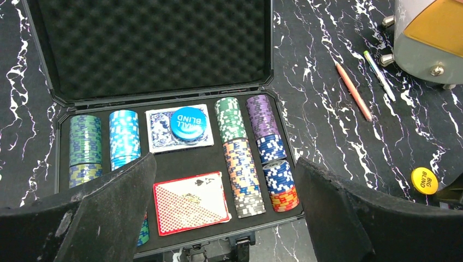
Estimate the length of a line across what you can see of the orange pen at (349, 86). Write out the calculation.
Physical size: about 14.3 cm
Edge pixels: (335, 62), (371, 120)
Apparent size = sqrt((371 - 335)^2 + (120 - 62)^2) = 68 px
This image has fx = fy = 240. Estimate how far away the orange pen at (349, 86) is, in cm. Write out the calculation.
Depth = focal length * physical size / apparent size = 240 * 14.3 / 68 = 50.5 cm
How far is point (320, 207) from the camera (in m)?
0.109
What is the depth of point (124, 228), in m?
0.108
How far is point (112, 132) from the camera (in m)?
0.318
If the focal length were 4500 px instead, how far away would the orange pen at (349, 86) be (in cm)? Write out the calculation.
Depth = focal length * physical size / apparent size = 4500 * 14.3 / 68 = 946.3 cm
